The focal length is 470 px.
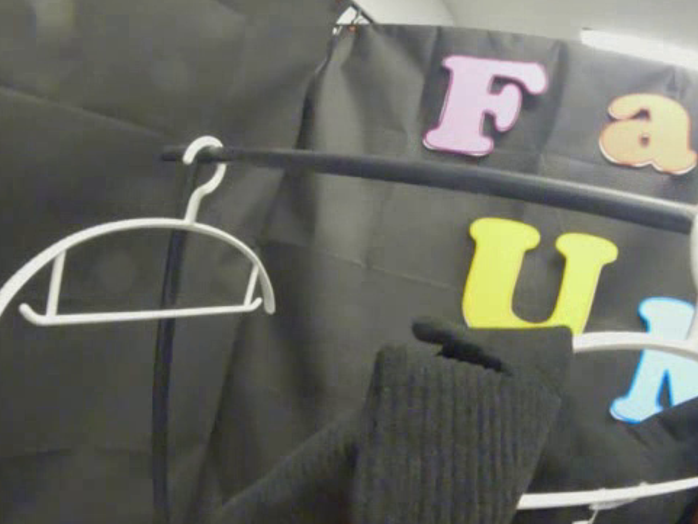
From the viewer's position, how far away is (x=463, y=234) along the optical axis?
44.30 inches

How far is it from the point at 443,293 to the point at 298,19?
1.103 metres

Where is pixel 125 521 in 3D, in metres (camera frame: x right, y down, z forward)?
(-0.599, 0.747, 0.923)

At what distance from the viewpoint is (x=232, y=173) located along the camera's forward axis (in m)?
1.175

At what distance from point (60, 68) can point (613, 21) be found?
352.4 cm

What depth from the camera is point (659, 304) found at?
853mm

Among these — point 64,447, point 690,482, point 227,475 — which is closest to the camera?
point 690,482

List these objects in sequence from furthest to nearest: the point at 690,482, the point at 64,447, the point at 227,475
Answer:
the point at 227,475 > the point at 64,447 > the point at 690,482

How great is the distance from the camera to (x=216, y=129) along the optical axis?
1.131 metres

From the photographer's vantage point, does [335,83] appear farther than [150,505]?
Yes

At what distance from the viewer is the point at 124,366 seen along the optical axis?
3.131 feet

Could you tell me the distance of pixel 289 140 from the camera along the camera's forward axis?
138.6 cm

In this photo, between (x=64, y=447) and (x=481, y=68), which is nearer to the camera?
(x=64, y=447)

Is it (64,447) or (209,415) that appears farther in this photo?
(209,415)

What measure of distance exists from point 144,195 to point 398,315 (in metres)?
0.677

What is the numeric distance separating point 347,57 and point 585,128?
0.829 m

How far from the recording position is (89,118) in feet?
2.663

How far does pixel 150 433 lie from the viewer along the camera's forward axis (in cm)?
101.0

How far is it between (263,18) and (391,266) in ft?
3.032

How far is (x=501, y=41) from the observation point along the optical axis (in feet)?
4.267

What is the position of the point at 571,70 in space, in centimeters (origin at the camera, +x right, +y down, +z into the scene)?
(64.8, -66.4, 116.4)

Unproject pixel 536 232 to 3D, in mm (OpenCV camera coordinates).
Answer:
(449, -84, 1051)

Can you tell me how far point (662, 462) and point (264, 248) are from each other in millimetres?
1126
